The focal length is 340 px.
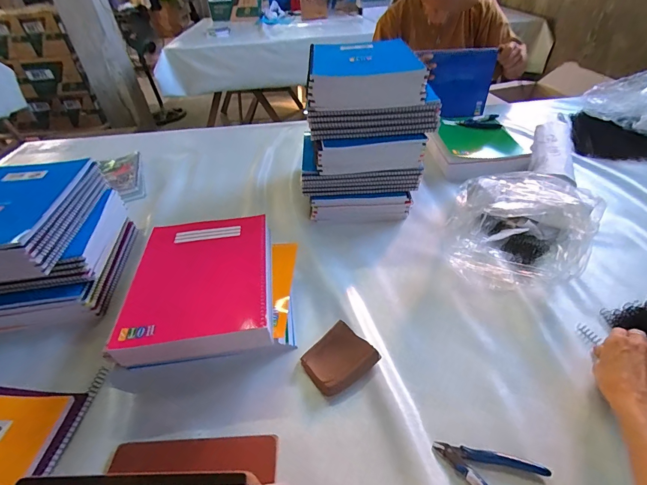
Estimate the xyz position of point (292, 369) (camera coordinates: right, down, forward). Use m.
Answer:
(-0.047, 0.190, 0.510)

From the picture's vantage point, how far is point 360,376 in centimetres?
48.0

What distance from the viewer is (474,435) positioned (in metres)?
0.424

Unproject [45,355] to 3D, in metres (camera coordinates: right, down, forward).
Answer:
(-0.464, 0.189, 0.570)

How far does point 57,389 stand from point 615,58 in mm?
2837

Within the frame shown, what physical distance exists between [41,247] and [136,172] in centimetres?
52.7

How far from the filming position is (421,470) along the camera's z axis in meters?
0.398

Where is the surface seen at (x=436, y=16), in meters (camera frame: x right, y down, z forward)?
(0.410, -0.822, 1.239)

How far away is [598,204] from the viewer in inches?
25.90

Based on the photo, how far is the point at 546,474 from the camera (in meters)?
0.385

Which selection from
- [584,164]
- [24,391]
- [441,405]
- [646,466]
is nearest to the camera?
[646,466]

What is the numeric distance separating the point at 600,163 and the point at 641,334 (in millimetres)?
639

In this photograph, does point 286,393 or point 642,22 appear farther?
point 642,22

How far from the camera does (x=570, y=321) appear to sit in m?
0.535

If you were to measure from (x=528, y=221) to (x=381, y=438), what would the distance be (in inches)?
19.75

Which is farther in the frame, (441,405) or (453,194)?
(453,194)

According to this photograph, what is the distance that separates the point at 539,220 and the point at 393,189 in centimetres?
29.5

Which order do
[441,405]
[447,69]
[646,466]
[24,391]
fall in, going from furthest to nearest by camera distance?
[447,69]
[24,391]
[441,405]
[646,466]

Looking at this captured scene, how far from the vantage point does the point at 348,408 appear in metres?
0.459

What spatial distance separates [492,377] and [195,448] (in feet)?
1.339

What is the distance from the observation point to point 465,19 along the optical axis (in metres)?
1.241

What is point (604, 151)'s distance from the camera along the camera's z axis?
96.0cm

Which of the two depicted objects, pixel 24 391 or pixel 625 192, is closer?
pixel 24 391
